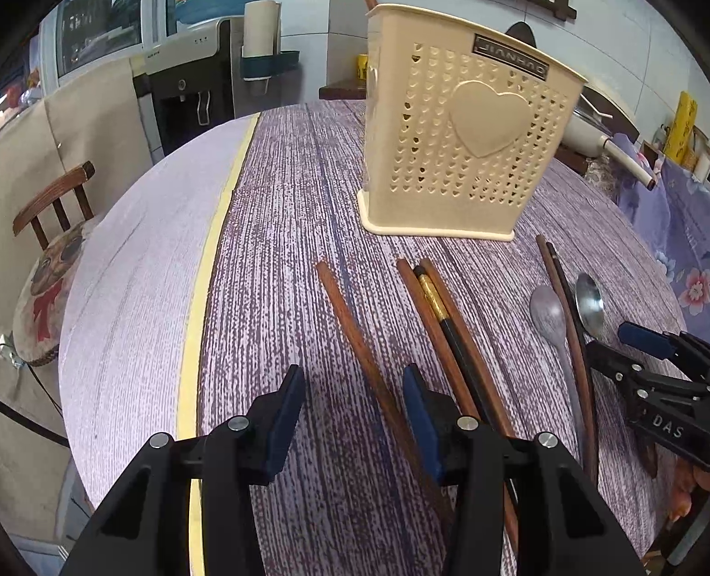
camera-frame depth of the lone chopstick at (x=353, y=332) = 5.6 inches
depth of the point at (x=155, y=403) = 4.2 inches
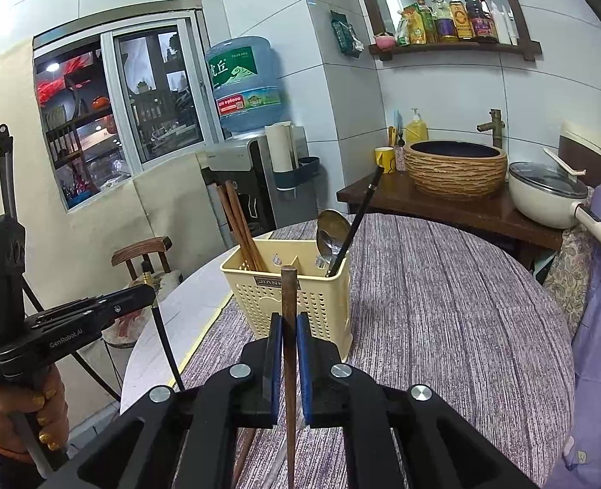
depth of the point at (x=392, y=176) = 39.3 inches
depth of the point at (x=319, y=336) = 11.8 inches
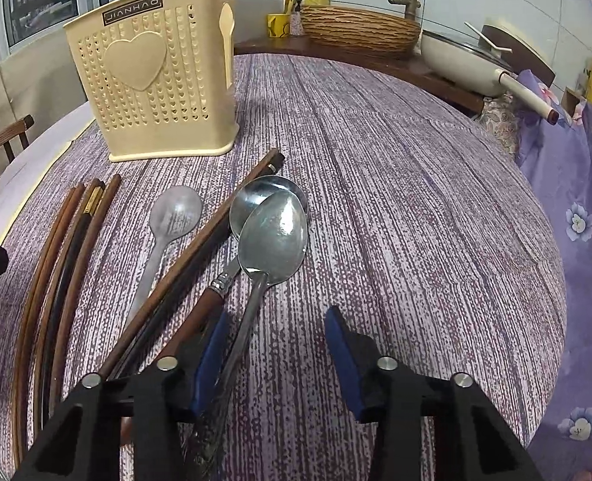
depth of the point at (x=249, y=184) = 6.2 inches
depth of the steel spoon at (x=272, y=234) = 5.7 inches
